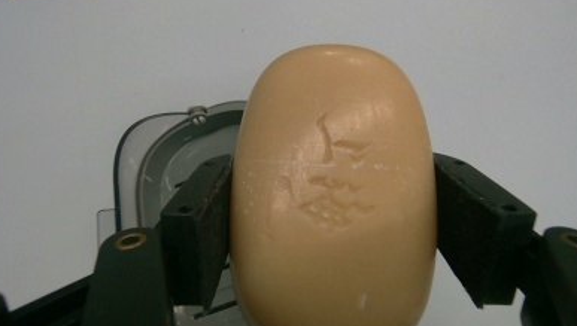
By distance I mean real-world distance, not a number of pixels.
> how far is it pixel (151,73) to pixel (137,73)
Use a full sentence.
The estimated distance from pixel (137,73) to pixel (151,73) is 1.0 centimetres.
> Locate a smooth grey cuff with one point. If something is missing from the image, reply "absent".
absent
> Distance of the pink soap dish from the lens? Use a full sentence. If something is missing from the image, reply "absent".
absent
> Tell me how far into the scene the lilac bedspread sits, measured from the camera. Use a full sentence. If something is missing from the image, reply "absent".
absent
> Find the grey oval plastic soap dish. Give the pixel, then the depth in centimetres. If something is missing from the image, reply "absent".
(175,154), 17.6 centimetres
